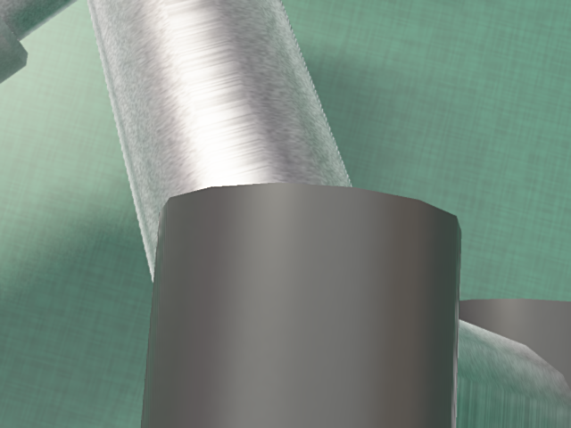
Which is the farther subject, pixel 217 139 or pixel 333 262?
pixel 217 139

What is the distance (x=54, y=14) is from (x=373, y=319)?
209 mm

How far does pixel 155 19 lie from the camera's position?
338 millimetres

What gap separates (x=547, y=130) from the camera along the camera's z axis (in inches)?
22.53

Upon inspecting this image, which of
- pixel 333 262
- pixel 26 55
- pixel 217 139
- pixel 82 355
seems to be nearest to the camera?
pixel 333 262

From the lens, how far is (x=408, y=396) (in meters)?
0.265

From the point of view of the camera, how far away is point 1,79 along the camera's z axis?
1.377 ft

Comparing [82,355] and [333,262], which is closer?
[333,262]

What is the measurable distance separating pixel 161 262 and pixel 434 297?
63mm

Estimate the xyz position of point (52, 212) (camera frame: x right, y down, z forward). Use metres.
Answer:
(-0.104, -0.001, 0.562)

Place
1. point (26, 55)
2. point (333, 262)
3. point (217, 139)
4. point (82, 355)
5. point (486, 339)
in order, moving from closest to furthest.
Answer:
point (333, 262)
point (217, 139)
point (486, 339)
point (26, 55)
point (82, 355)

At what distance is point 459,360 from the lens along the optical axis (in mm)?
310

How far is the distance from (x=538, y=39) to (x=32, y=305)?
0.260 meters

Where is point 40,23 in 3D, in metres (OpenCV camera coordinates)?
(-0.083, -0.064, 0.425)

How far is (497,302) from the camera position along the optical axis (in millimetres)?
389

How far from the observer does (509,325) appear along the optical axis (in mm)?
386

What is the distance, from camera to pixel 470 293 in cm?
55.4

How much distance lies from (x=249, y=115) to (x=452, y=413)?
0.289 ft

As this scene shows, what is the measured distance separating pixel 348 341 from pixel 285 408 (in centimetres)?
1.9

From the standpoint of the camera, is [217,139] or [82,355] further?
[82,355]

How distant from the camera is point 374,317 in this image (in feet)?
0.870

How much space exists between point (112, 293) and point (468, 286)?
15.7 cm

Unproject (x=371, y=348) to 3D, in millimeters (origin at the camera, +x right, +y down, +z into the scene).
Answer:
(18, 28, 263)
